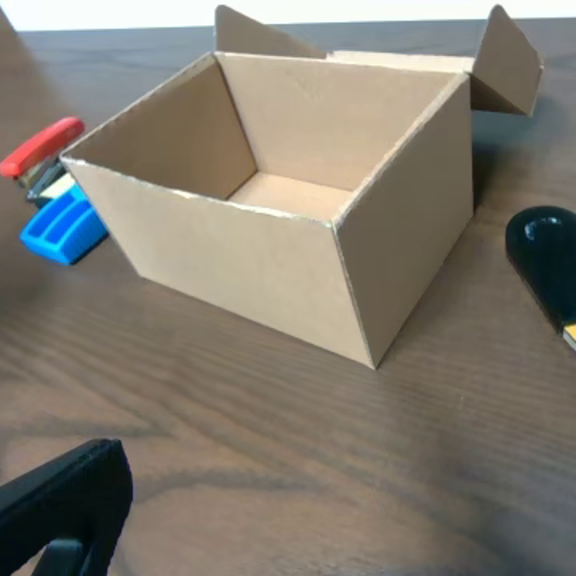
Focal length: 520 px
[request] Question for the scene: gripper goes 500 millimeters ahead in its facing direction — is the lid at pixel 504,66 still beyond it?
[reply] no
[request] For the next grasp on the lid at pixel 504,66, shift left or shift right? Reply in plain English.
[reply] Relative to the gripper, the lid at pixel 504,66 is on the right.
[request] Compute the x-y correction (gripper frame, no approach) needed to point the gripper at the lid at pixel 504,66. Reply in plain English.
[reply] The in-plane displacement from the gripper axis to the lid at pixel 504,66 amounts to 78 millimeters to the right and 62 millimeters up.
